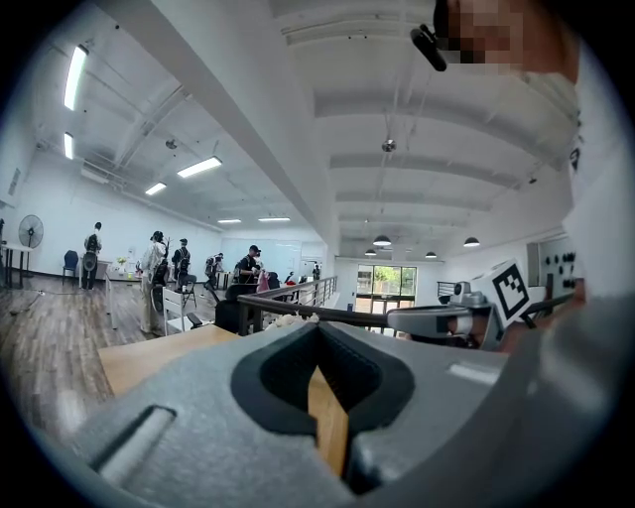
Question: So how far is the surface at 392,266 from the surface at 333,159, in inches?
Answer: 191.8 in

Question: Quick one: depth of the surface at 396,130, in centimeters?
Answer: 209.3 cm

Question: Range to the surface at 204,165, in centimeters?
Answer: 203.4 cm

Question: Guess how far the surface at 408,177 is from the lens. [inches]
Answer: 133.0 in

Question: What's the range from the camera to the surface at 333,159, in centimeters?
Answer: 321.7 cm

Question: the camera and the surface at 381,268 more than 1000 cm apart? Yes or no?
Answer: no

